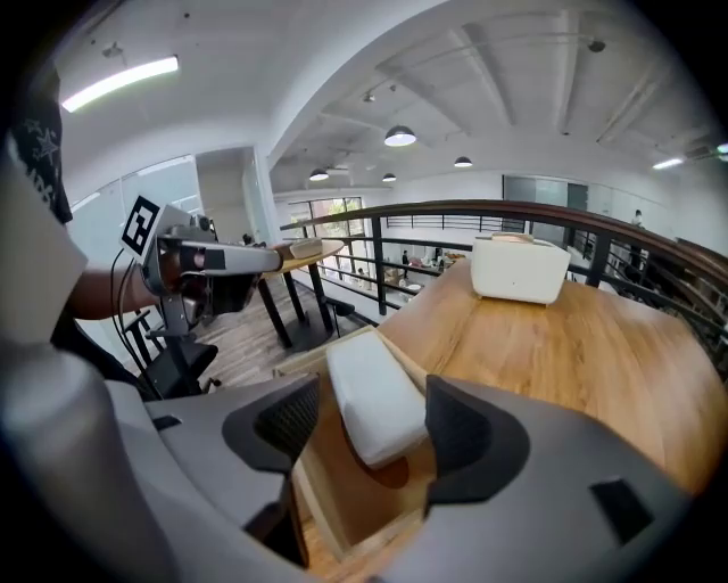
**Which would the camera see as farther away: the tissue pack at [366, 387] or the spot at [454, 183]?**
The spot at [454, 183]

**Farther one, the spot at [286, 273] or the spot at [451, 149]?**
The spot at [451, 149]

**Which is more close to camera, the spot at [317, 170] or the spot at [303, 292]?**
The spot at [303, 292]

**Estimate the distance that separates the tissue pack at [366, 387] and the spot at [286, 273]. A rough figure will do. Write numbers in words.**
One hundred sixty-two centimetres

